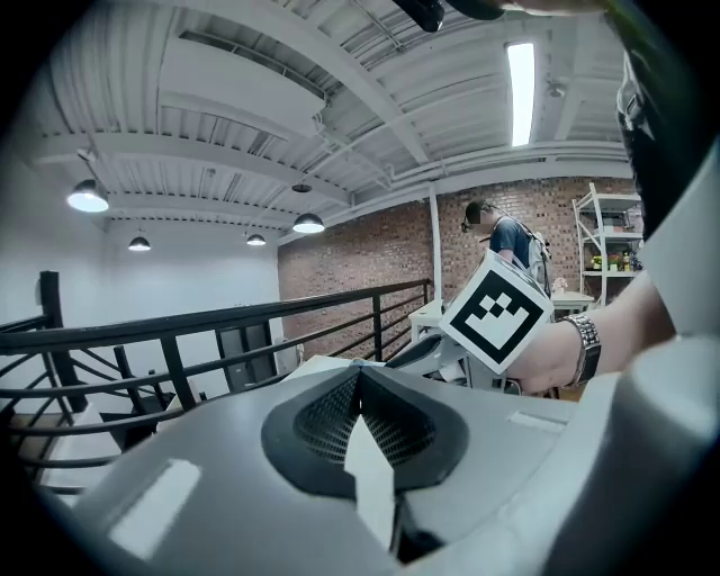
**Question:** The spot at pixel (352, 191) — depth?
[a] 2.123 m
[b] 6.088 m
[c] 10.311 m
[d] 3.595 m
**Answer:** d

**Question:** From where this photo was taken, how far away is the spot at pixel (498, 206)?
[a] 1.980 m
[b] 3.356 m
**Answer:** a

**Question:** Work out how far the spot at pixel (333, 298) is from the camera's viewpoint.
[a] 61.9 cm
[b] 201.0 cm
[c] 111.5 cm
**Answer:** c

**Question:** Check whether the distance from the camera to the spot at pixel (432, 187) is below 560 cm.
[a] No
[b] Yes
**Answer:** b

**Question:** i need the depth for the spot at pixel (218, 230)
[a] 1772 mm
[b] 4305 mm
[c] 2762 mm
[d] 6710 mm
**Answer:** b

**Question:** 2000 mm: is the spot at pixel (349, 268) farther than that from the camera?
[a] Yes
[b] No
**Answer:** a

